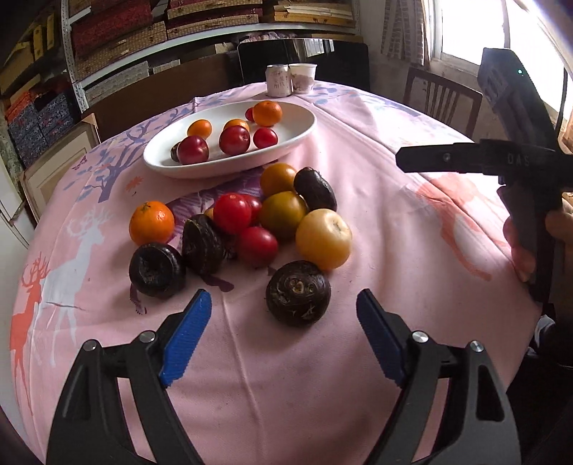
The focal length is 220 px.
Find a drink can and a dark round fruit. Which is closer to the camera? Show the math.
Drink can: pixel (278, 81), depth: about 45.5 cm
Dark round fruit: pixel (298, 292), depth: about 12.6 cm
Compare the depths: 12.6 < 45.5
Closer: dark round fruit
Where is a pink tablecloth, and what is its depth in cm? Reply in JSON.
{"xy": [376, 150], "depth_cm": 26.8}
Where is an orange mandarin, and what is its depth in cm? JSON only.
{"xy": [151, 223], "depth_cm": 16.4}
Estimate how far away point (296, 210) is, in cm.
15.9
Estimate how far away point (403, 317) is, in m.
0.12
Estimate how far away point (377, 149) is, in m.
0.27
